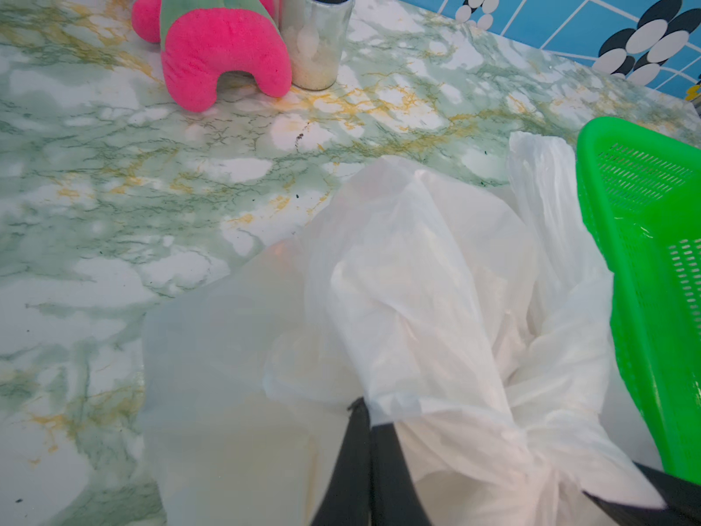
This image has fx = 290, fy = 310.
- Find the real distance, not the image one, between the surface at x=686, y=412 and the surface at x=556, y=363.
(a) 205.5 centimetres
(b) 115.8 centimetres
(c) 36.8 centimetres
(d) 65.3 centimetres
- c
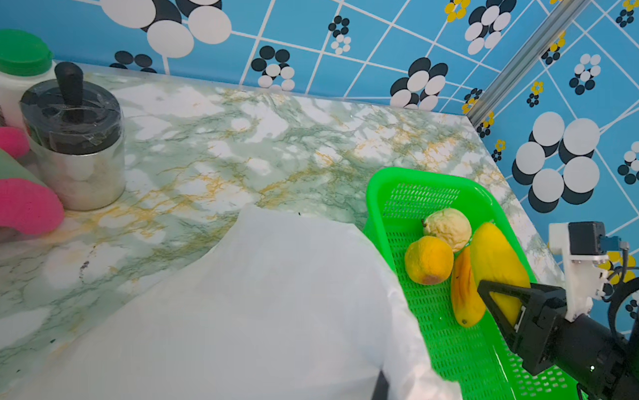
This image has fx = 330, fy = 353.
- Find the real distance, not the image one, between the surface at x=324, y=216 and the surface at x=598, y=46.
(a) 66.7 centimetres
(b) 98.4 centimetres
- a
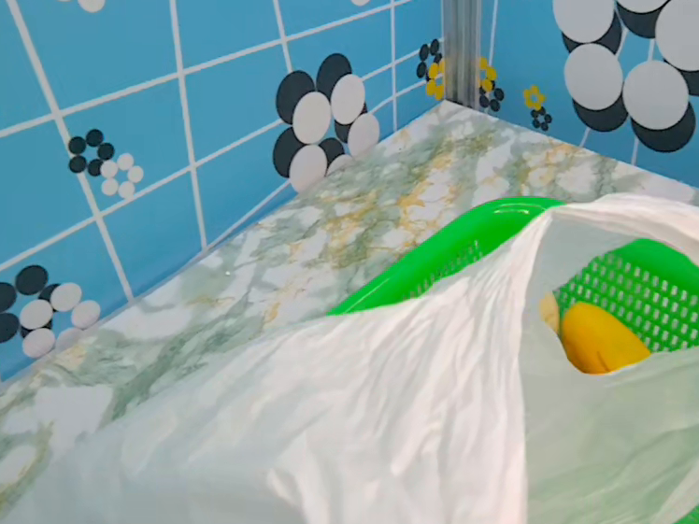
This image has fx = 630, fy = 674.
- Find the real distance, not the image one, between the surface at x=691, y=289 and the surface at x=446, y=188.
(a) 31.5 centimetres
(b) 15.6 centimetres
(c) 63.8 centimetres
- a
